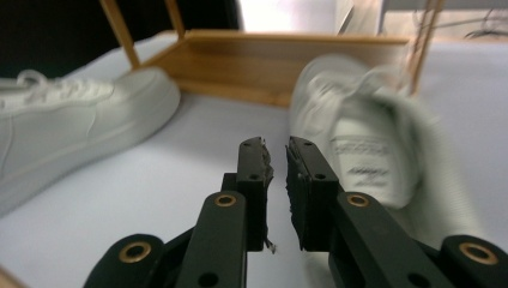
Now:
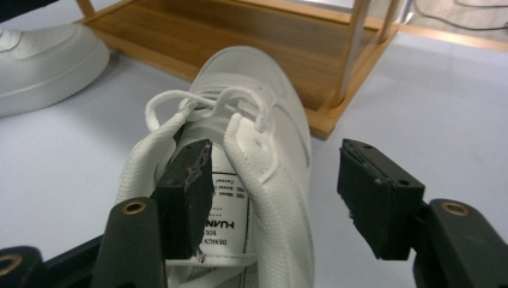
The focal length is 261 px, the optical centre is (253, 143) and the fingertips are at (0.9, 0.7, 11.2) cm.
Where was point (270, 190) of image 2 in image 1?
[500, 114]
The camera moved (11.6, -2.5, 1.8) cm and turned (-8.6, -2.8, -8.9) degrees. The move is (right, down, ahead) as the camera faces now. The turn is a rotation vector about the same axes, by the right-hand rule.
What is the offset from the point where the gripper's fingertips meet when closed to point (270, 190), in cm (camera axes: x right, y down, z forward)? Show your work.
Match in image 1: (500, 114)
Lens distortion: small
Corrected for the turn = (500, 114) rotated by (8.6, 2.8, 8.9) degrees = (535, 114)
Parallax in x = 535 - 270 = 265 px
Pixels from centre = 535 - 253 = 282 px
Depth = (focal length * move right - pixels from centre * move ahead) / parallax = (261 * 11.6 - 282 * 1.8) / 265 = (3027.6 - 507.6) / 265 = 2520 / 265 = 9.5 cm
Right of the camera = (x - centre x) * depth / focal length = (270 - 253) * 9.5 / 261 = 0.6 cm
Down from the camera = (y - centre y) * depth / focal length = (190 - 143) * 9.5 / 261 = 1.7 cm
Offset = (right, down, depth) - fingertips = (0.6, 1.7, 9.5) - (0.9, 0.7, 11.2) = (-0.3, 1.0, -1.7) cm
Between the fingers? yes
